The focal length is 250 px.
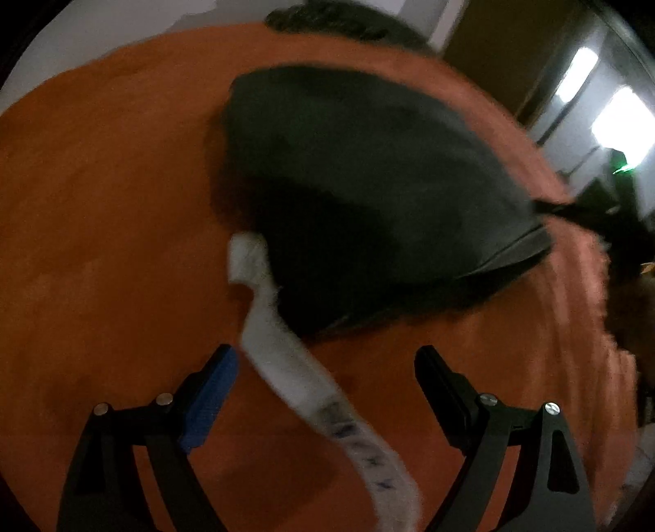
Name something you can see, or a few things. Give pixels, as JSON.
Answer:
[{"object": "white strip", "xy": [278, 339]}]

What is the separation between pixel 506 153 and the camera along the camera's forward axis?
316 mm

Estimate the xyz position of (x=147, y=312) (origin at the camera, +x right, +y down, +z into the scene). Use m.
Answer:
(-0.109, 0.022, 0.126)

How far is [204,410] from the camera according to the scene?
74mm

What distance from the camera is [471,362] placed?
0.517 ft

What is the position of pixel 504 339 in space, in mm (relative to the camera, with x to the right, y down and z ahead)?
(153, 55, 172)

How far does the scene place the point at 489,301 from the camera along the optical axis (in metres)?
0.183

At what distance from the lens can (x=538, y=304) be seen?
0.648ft

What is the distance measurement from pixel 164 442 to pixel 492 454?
0.300 feet

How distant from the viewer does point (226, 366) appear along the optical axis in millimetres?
101

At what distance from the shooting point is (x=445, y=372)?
3.57 inches

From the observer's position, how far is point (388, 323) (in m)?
0.158
